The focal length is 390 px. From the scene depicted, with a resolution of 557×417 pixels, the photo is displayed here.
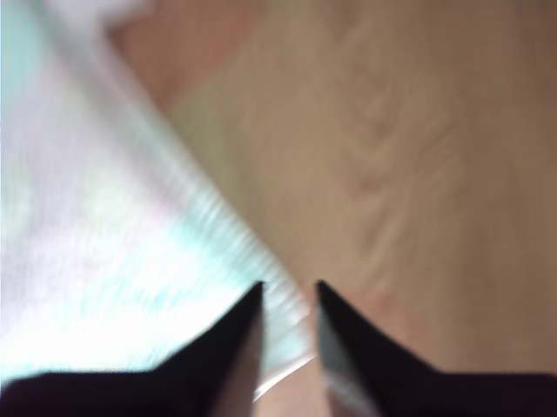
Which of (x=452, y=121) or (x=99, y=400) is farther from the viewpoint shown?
(x=452, y=121)

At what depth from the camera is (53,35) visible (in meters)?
0.186

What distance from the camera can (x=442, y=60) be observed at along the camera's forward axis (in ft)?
0.745

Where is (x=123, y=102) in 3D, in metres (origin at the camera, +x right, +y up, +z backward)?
(-0.078, 0.053, -0.192)

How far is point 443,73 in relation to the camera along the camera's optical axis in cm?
22.6

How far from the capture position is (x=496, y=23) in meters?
0.237

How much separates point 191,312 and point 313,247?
6.8cm

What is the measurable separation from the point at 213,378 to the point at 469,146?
20.4 centimetres

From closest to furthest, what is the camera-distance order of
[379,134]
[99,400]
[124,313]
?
[99,400]
[124,313]
[379,134]

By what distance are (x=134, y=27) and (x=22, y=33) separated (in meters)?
0.050

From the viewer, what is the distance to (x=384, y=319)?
0.668 ft

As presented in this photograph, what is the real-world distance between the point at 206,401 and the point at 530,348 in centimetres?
21.5

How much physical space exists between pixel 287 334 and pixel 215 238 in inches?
2.32

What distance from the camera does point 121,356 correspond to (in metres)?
0.178

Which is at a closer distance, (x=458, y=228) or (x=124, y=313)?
(x=124, y=313)

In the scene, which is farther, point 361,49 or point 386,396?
point 361,49

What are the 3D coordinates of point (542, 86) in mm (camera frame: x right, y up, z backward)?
(156, 75, -238)

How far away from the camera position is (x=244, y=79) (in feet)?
0.670

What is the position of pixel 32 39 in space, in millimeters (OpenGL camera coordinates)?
(-117, 80, -183)

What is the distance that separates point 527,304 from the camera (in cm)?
21.9

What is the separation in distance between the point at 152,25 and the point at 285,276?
0.467ft

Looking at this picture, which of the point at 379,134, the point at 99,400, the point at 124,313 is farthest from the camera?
the point at 379,134

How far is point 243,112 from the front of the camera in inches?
7.97
